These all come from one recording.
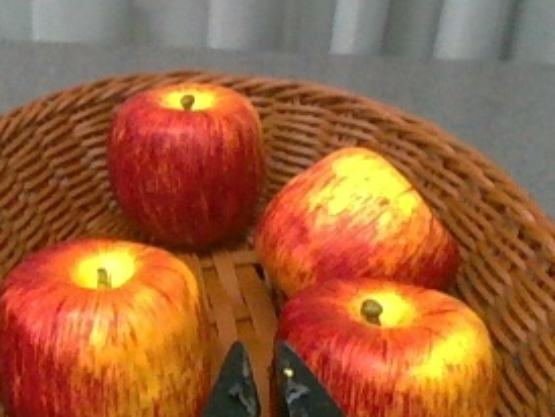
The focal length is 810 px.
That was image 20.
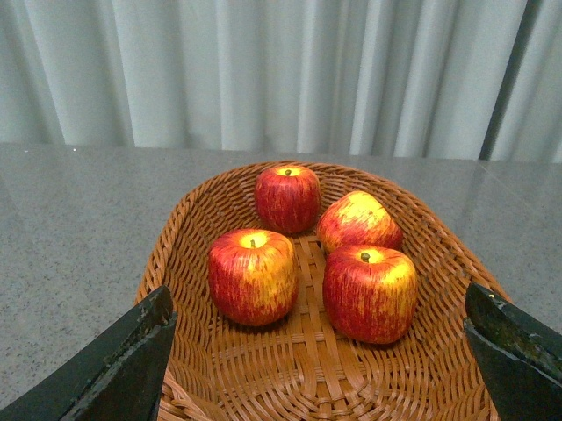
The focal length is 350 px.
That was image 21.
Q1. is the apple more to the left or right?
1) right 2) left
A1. 1) right

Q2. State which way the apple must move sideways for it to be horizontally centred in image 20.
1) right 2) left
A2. 1) right

